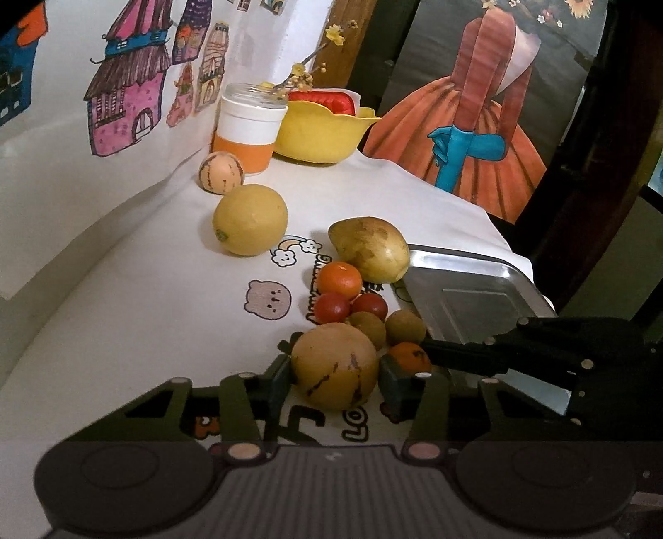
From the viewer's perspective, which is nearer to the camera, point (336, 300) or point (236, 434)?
point (236, 434)

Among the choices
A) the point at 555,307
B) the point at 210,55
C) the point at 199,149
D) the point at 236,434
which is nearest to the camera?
the point at 236,434

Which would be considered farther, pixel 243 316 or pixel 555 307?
pixel 555 307

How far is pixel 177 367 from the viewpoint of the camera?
0.479ft

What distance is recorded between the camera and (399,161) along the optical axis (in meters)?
0.812

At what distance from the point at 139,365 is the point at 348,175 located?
1.348 ft

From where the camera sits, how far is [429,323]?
0.730 feet

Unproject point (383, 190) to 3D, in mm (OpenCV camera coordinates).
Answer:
(76, -151, 455)

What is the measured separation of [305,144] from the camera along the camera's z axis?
1.304 feet

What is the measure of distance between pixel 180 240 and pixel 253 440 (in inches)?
8.11

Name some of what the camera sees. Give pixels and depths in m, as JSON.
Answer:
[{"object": "yellow bowl", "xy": [318, 133], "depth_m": 0.383}, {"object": "small striped fruit", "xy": [221, 172], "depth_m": 0.279}, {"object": "round tan fruit", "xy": [334, 364], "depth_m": 0.137}, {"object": "orange-and-white jar", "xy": [248, 129], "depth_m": 0.307}, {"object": "tray", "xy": [477, 290], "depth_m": 0.304}]

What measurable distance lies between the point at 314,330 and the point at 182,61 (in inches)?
8.81

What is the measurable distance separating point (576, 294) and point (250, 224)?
95.3 cm

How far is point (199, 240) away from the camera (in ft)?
0.760

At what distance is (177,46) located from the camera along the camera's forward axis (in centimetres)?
15.0

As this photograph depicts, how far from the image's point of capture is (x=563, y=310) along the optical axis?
30.34 inches

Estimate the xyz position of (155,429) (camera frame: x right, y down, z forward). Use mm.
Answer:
(-44, 35, 61)

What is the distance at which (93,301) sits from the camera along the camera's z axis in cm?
15.1
